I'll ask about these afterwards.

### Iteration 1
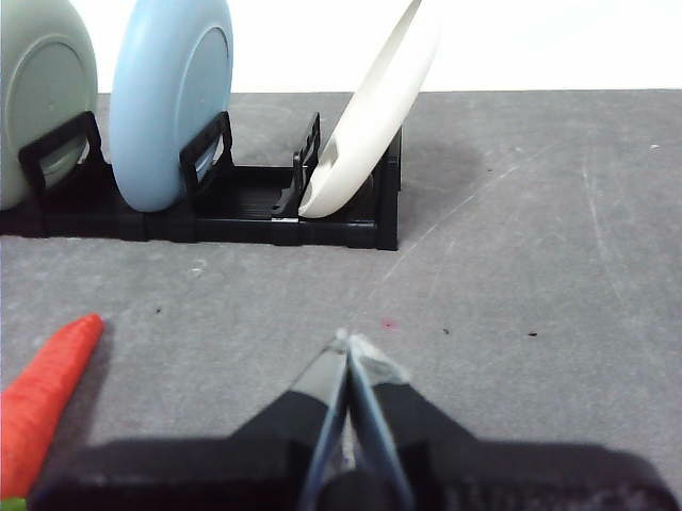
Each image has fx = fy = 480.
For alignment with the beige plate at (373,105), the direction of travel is right.
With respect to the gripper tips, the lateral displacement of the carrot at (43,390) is 16 cm left.

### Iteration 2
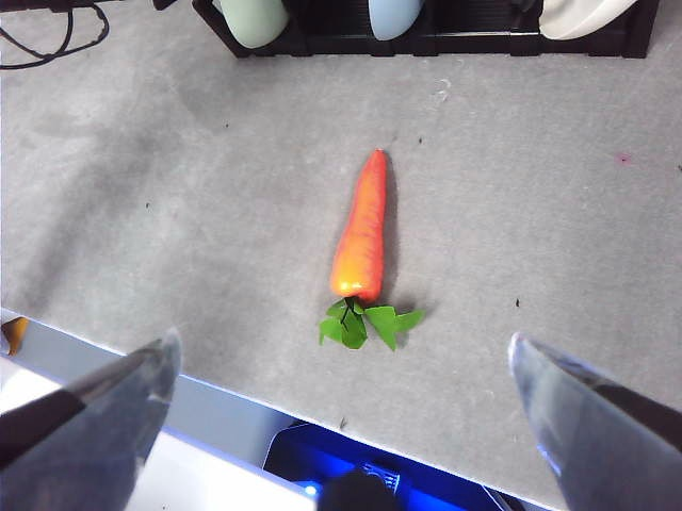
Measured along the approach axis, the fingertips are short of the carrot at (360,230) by 25 cm.

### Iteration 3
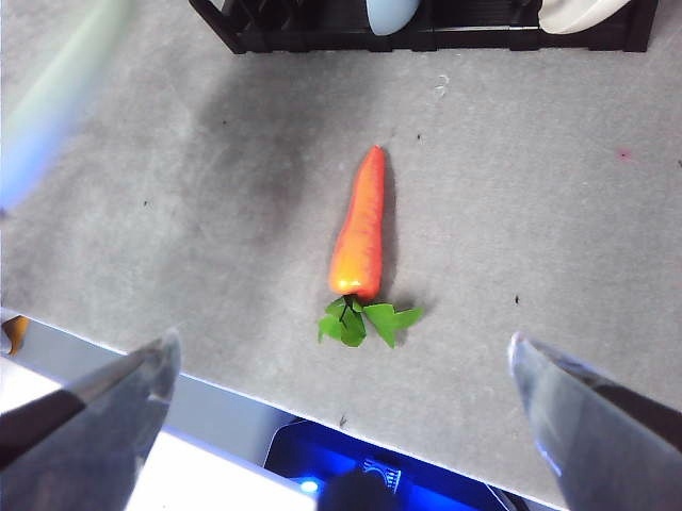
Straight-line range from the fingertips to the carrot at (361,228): 26 cm.
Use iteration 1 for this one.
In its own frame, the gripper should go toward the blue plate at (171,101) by 12 cm left and 5 cm up.

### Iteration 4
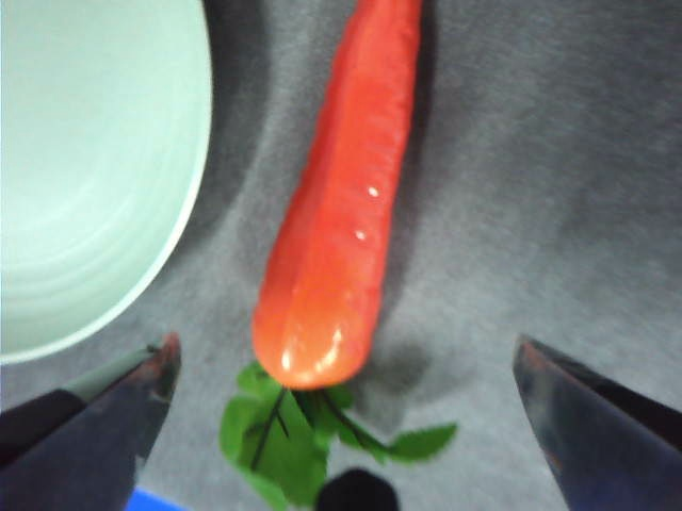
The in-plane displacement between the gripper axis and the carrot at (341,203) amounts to 0 cm left and 3 cm up.

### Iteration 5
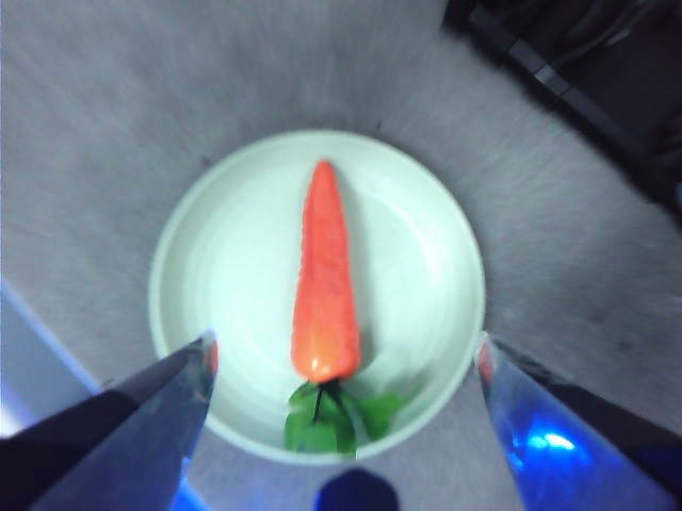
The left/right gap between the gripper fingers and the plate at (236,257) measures 7 cm left.
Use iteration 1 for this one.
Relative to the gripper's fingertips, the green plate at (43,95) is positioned 25 cm left, 5 cm up and 29 cm forward.
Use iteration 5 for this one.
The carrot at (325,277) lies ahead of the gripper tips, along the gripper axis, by 14 cm.
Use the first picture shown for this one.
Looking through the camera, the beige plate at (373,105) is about 30 cm away.
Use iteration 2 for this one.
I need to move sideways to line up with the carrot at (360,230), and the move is 1 cm right.
